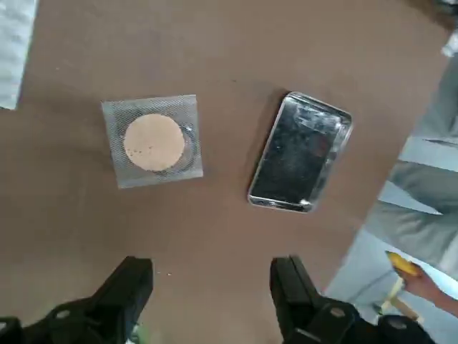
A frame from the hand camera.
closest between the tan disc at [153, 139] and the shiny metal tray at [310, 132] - The tan disc
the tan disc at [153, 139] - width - 82 millimeters
